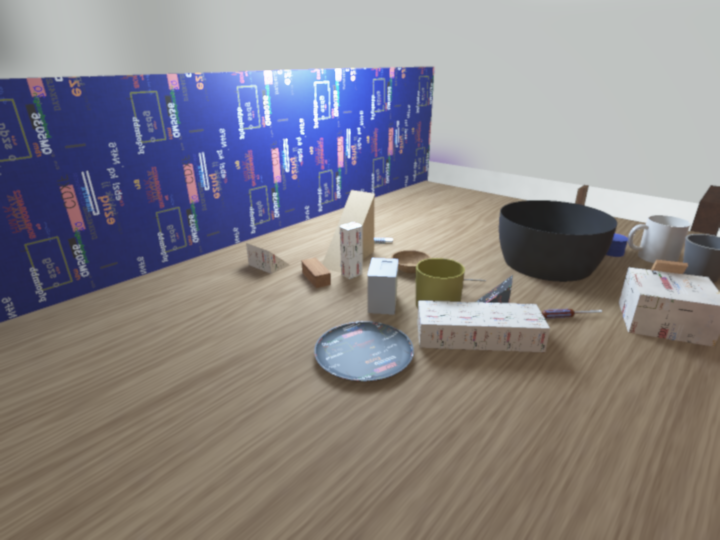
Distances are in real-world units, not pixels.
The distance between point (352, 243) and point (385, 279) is 0.161 m.
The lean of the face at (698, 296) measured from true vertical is 90 deg.
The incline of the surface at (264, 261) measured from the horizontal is 90 deg.
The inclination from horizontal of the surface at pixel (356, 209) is 46 deg.
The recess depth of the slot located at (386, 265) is 0.003 m.
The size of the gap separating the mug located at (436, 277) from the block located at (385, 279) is 0.035 m.
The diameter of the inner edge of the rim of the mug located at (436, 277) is 0.084 m.
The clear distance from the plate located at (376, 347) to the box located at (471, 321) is 0.013 m.
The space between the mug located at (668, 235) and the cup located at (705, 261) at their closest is 0.015 m.
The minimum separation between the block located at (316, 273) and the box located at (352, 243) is 0.037 m.
